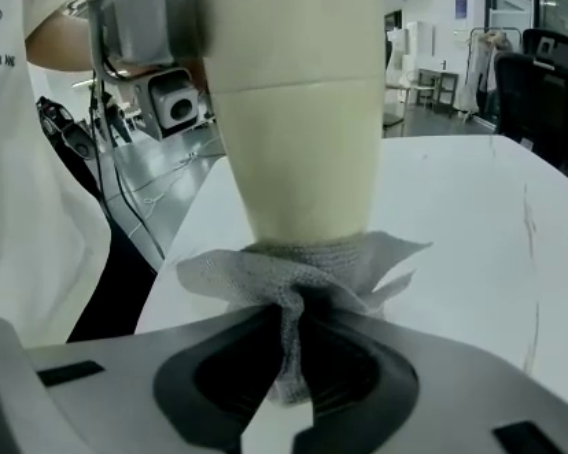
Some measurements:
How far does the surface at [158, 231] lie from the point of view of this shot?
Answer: In this image, the depth of the surface at [158, 231] is roughly 1.517m.
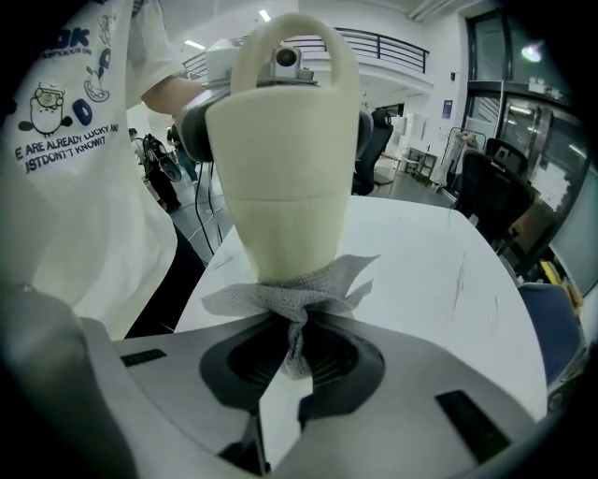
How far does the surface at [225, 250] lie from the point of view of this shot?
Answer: In this image, the depth of the surface at [225, 250] is roughly 0.236m.
